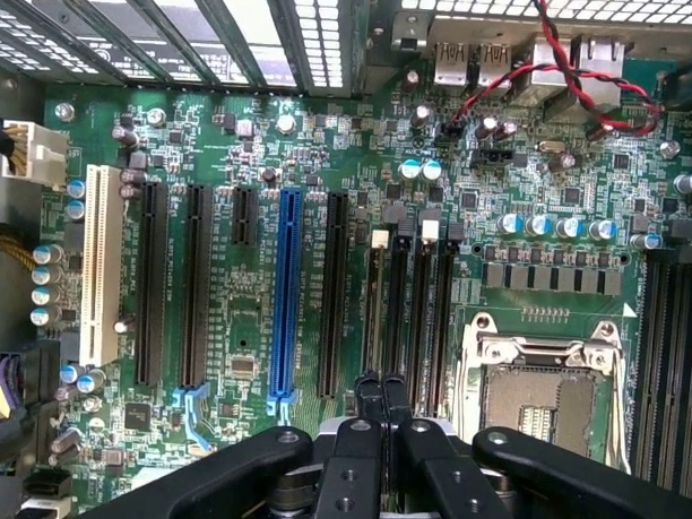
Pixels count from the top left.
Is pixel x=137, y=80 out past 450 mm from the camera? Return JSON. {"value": false}
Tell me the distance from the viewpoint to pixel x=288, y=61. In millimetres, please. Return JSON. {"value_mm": 161}
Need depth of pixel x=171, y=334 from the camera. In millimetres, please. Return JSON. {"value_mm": 201}
